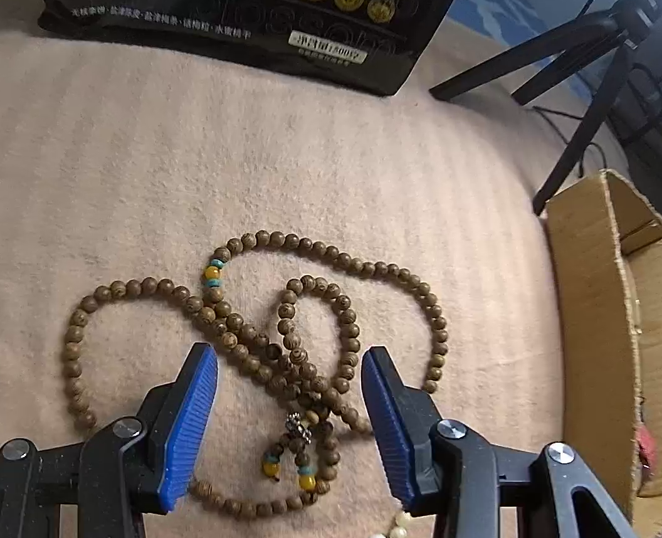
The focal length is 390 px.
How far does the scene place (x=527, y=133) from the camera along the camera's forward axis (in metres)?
0.310

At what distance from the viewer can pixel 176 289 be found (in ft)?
0.455

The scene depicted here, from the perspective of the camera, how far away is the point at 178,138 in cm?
16.4

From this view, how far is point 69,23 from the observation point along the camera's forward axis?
150mm

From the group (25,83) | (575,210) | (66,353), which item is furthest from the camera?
(575,210)

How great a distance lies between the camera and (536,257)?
0.248 meters

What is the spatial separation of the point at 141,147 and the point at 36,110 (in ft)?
0.204

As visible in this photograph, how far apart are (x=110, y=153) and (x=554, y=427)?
0.966 ft

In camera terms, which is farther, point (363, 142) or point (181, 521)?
point (363, 142)

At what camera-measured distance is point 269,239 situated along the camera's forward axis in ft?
0.532

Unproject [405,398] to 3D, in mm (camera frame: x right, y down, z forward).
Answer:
(19, 33, 93)

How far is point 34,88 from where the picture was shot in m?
0.137

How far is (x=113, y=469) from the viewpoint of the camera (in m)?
0.059

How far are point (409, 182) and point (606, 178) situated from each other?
0.164 meters

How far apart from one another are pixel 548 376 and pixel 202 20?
0.969ft

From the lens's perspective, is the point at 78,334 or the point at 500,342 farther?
the point at 500,342

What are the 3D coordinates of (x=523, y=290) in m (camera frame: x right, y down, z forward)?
(0.125, 0.015, 0.229)
